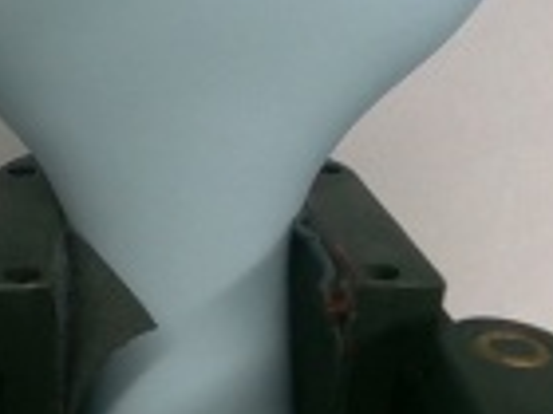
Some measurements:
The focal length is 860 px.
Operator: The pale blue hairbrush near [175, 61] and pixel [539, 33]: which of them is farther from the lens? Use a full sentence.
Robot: Between the pale blue hairbrush near [175, 61] and pixel [539, 33], the object deeper in the scene is pixel [539, 33].
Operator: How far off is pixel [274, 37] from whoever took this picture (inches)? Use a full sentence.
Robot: From the viewpoint of this photo, pixel [274, 37] is 3.0 in away.
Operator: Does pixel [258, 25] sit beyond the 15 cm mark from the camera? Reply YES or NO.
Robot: NO
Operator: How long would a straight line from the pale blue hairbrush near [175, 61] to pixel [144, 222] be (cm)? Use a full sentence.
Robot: Pixel [144, 222] lies at a distance from the pale blue hairbrush near [175, 61] of about 1.6 cm.
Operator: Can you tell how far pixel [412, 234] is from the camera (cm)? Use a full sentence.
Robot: From the lens, pixel [412, 234] is about 17.5 cm away.
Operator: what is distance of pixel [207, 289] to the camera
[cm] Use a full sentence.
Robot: The camera sees pixel [207, 289] at a depth of 8.9 cm.
